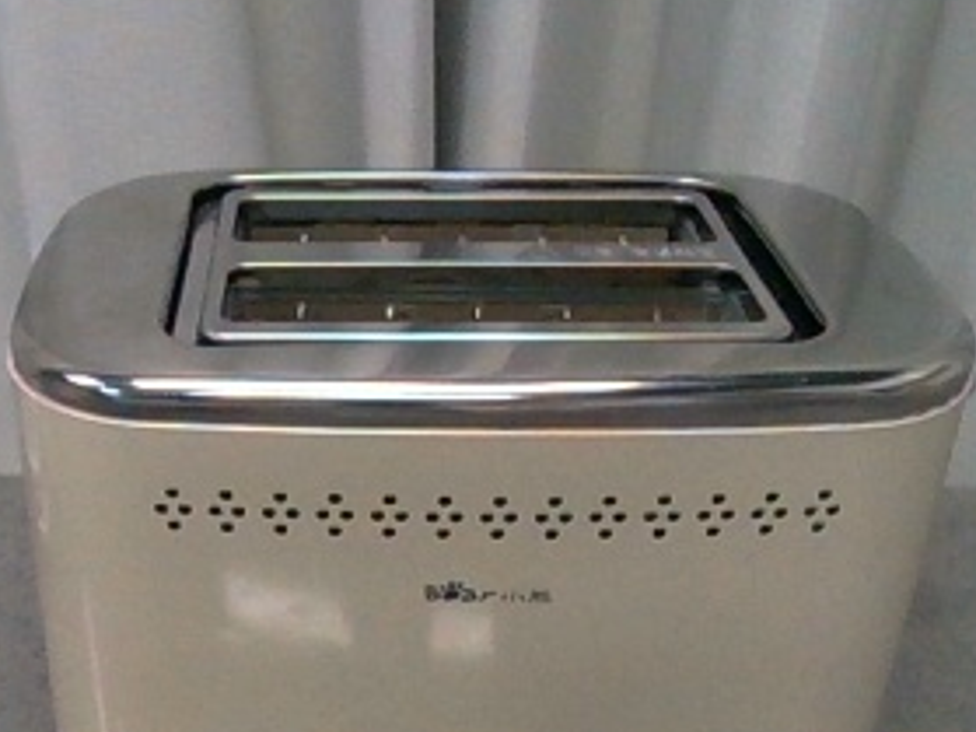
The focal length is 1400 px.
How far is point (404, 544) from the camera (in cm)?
34.4
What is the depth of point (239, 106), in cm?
55.6
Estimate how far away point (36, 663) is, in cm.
52.3
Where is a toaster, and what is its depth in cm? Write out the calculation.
Location: (484, 509)
Edges: (33, 530), (925, 530)
Apparent size = 925 - 33 = 892 px
True size: about 22.9 cm
Depth = focal length * true size / apparent size = 1400 * 22.9 / 892 = 35.9 cm
